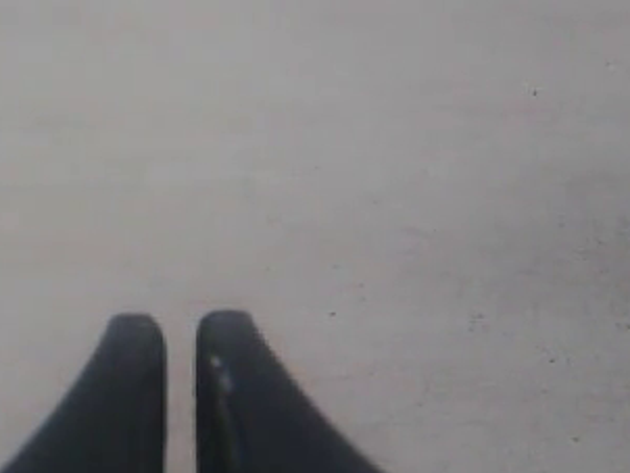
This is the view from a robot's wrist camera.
In camera coordinates, the spot at pixel (572, 46) has a depth of 56.4 cm.
Seen from the camera, the spot at pixel (501, 148) lies further off than the spot at pixel (474, 390) by about 11.7 cm.
The spot at pixel (257, 76) lies at roughly 53.8 cm from the camera.
A straight line from the spot at pixel (257, 76) to the spot at pixel (572, 46) would be 16.8 cm long.
